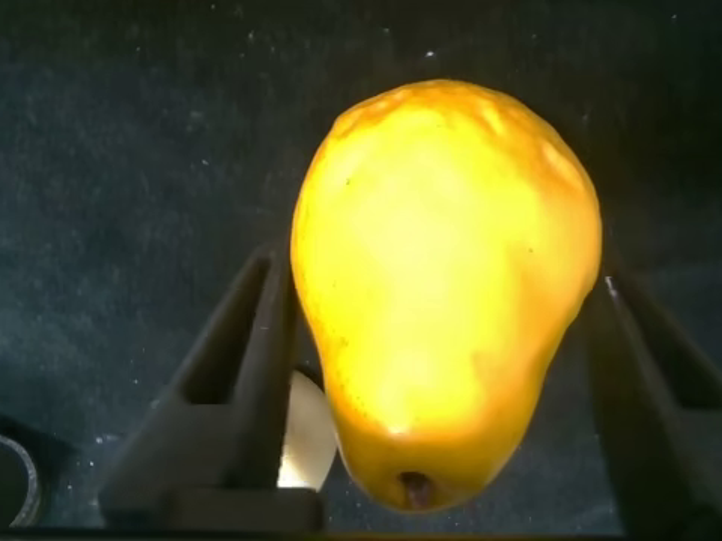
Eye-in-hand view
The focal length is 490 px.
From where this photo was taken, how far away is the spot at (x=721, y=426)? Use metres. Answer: Approximately 0.077 metres.
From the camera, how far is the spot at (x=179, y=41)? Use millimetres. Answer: I'd estimate 117 millimetres.
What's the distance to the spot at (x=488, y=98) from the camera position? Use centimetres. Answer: Its depth is about 10.1 centimetres.
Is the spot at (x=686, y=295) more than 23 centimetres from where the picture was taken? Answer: nope
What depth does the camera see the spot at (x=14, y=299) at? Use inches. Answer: The spot at (x=14, y=299) sits about 6.2 inches away.
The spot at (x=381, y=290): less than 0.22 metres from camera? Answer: yep
